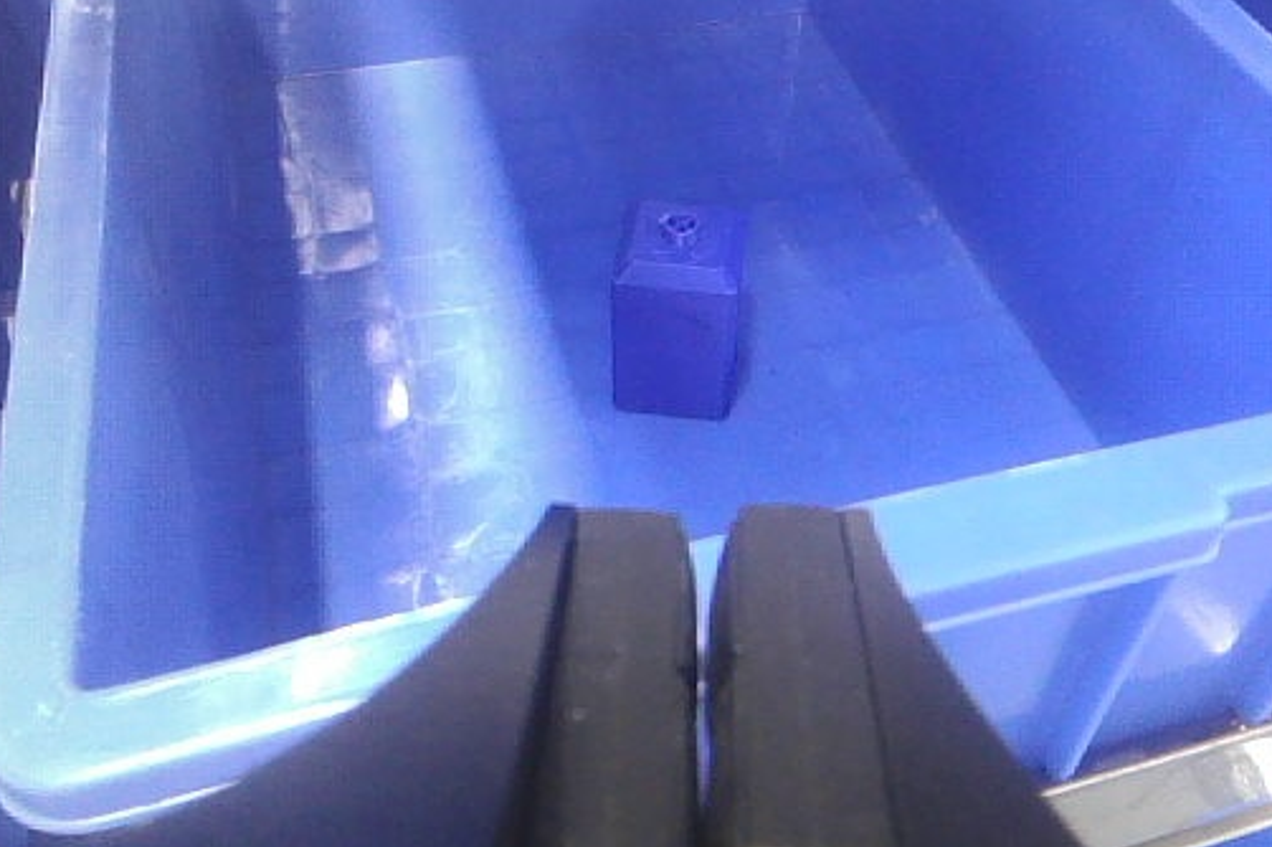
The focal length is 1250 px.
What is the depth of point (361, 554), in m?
0.429
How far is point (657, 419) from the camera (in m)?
0.476
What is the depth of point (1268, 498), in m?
0.266
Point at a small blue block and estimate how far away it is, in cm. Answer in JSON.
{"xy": [677, 277], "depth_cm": 43.1}
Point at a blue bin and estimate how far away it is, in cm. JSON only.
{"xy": [1098, 282], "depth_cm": 45.4}
